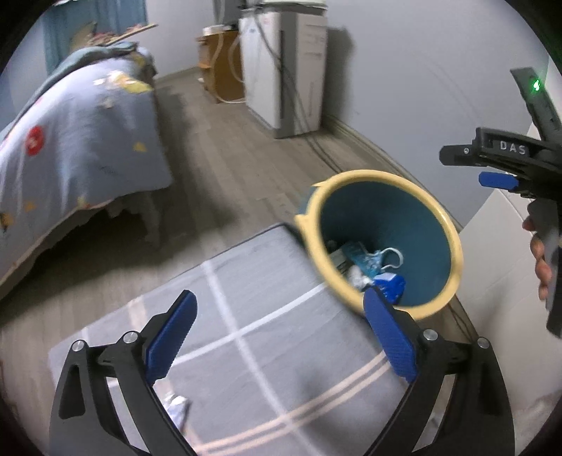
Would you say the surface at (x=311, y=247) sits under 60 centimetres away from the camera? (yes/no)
yes
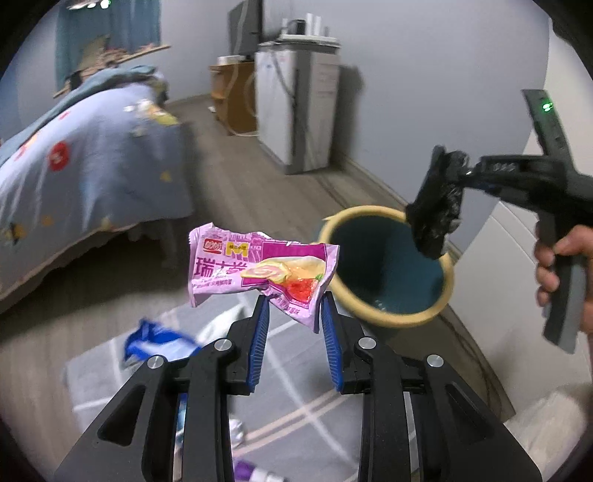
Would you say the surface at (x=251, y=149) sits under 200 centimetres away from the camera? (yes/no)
yes
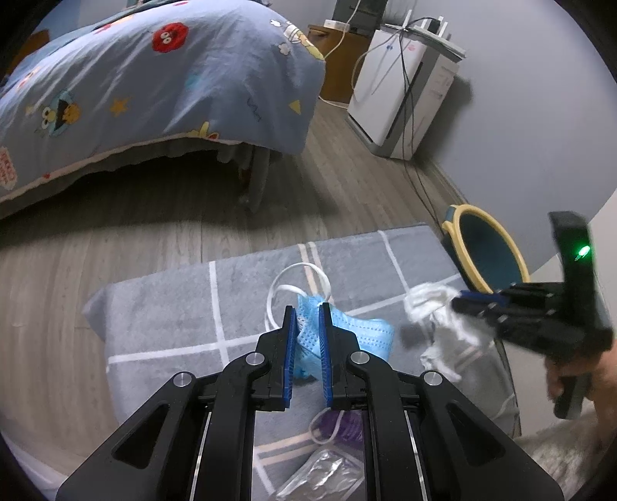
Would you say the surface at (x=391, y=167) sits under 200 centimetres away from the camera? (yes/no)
yes
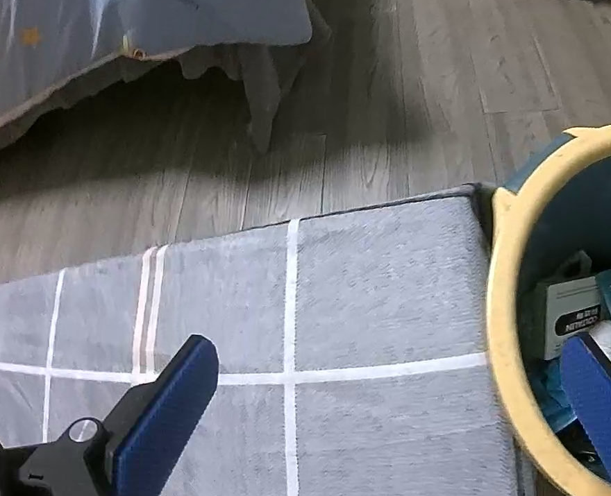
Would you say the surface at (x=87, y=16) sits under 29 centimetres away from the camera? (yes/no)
no
